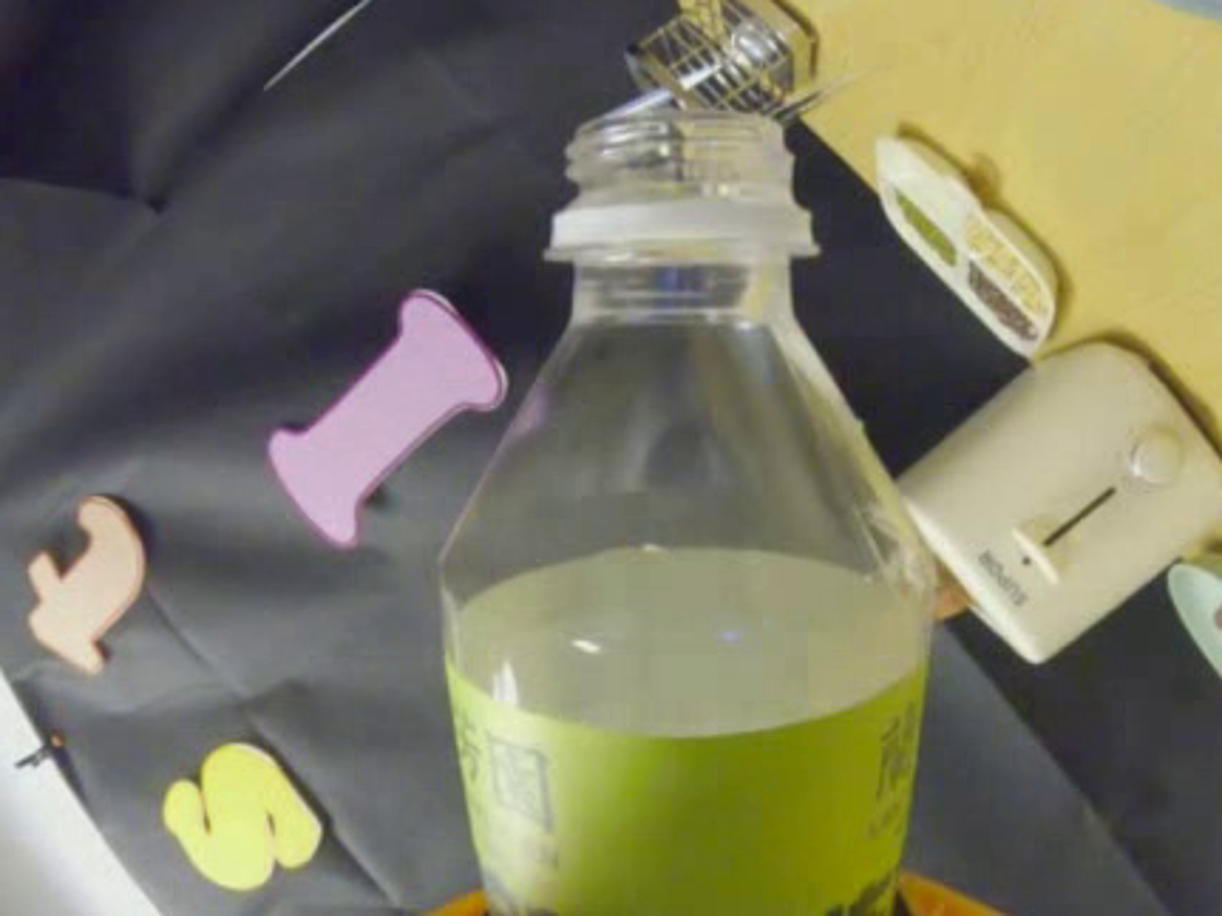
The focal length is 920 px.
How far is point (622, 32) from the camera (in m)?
0.818
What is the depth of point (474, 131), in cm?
86.9
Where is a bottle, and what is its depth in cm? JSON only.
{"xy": [690, 585], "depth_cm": 9.9}
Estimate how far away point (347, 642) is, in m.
0.972
